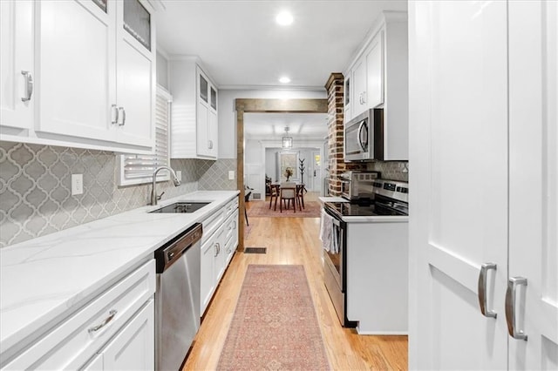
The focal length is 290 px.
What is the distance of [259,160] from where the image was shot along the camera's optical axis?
11164 millimetres

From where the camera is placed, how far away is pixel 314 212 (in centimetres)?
785

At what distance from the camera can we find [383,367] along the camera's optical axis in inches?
70.2

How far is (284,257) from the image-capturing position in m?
4.03

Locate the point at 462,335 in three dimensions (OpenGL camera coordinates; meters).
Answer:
(0.52, -0.42, -0.81)

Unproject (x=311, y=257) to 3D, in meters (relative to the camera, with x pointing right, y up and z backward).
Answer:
(0.46, -1.01, -4.02)

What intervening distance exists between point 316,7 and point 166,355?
2477 mm

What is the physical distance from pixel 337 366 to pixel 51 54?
2.16 meters

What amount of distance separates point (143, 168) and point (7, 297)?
6.28 ft

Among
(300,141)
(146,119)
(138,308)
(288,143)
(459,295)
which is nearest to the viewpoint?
(459,295)

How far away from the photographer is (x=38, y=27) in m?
1.01

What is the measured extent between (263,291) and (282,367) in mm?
1121

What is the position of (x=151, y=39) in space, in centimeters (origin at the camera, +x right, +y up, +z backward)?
(-87, 100, -196)

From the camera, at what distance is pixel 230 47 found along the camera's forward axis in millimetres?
2895

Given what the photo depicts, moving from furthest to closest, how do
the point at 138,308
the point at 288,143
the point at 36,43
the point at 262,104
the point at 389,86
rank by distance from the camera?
the point at 288,143
the point at 262,104
the point at 389,86
the point at 138,308
the point at 36,43

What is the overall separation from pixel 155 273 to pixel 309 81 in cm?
330

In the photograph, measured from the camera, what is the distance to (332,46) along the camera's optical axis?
2.83 meters

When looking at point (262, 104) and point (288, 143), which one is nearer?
point (262, 104)

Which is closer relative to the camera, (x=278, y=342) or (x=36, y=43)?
(x=36, y=43)

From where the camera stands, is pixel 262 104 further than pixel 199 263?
Yes

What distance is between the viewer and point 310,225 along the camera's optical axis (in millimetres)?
6234

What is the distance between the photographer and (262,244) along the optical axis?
473 cm

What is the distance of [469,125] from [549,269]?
39 cm
